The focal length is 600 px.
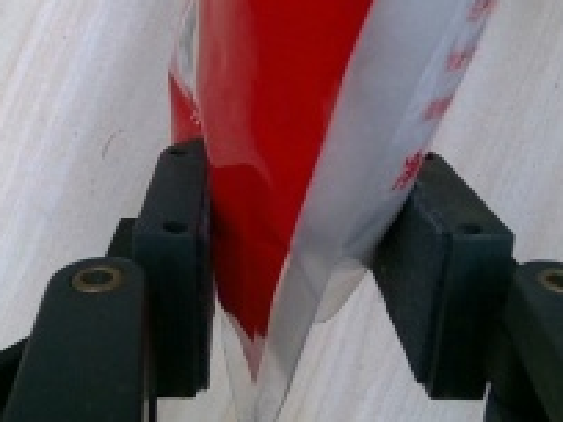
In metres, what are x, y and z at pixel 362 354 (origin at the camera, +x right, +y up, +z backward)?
(0.027, -0.047, -0.200)

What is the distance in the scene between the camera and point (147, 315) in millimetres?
71

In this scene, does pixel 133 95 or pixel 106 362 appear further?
pixel 133 95

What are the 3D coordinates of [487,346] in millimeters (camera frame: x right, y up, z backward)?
(29, -19, -85)

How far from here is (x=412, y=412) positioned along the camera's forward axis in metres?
0.198

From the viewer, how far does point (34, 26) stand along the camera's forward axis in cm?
21.5

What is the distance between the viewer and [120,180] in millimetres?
206

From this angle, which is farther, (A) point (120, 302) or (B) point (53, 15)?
(B) point (53, 15)

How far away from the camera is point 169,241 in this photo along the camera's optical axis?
0.081 meters

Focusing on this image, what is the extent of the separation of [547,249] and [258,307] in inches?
5.79

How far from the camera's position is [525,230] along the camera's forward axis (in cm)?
21.0

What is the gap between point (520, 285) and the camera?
77mm

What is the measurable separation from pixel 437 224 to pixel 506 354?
0.019 m

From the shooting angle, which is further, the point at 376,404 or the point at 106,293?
the point at 376,404

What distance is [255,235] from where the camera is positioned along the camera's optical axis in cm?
9.0

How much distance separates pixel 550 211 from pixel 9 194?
188 millimetres

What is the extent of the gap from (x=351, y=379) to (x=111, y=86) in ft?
0.430

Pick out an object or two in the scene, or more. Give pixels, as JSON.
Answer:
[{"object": "pouch", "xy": [293, 67]}]
